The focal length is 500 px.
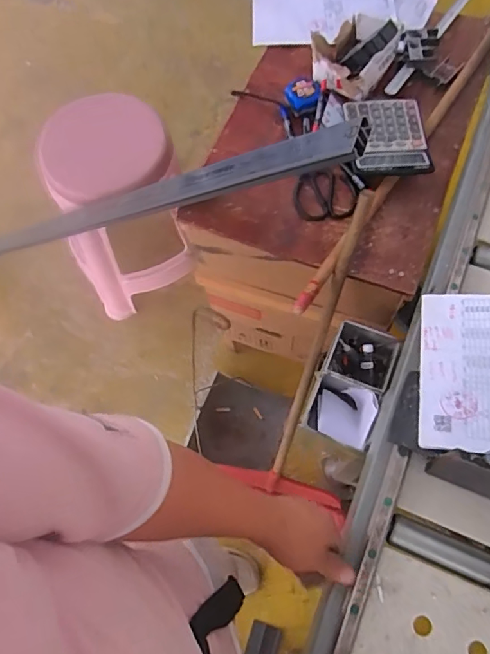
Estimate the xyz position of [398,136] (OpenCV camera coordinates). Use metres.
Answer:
(0.266, -0.330, 0.872)

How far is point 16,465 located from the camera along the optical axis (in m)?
0.289

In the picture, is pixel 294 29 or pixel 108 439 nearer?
pixel 108 439

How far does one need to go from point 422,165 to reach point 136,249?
3.697 ft

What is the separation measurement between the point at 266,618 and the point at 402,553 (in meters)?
0.820

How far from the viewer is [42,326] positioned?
1574 millimetres

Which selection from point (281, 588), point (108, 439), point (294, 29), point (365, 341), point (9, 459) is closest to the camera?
point (9, 459)

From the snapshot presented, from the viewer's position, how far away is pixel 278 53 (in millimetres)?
1035

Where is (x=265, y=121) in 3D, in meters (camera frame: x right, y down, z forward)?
(0.040, -0.394, 0.966)

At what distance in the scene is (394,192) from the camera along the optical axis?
2.862 ft

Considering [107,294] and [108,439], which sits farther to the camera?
[107,294]

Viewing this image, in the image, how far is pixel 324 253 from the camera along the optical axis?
0.833 m

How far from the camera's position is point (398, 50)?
953mm

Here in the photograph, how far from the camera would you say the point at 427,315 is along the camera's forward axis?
2.156ft

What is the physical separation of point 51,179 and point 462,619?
120.1 centimetres

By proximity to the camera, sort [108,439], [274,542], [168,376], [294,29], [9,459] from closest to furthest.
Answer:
[9,459], [108,439], [274,542], [294,29], [168,376]

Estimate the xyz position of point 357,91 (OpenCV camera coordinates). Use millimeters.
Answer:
(204, -426, 909)

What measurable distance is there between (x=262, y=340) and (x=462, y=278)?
2.219 ft

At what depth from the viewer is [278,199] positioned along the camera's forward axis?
876mm

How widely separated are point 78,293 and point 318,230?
3.227 ft

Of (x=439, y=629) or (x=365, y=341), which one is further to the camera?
(x=365, y=341)

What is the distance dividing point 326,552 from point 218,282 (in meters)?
0.632

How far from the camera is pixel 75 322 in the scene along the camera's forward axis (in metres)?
1.571
